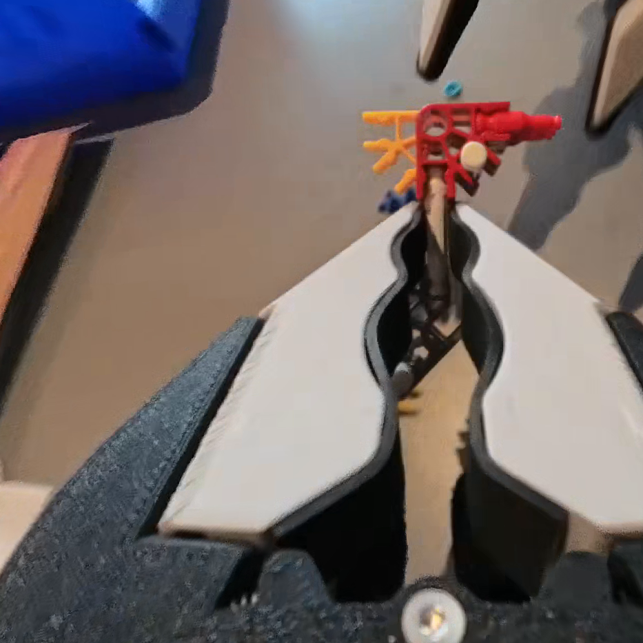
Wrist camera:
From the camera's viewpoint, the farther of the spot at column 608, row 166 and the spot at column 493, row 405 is the spot at column 608, row 166.
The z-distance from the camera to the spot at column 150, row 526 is 72 mm.
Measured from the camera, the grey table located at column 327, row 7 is 350 mm away.
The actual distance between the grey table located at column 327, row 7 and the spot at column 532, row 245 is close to 226 mm.
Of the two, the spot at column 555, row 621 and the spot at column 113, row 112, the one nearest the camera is the spot at column 555, row 621.
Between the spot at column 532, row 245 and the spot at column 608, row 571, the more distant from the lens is the spot at column 532, row 245.
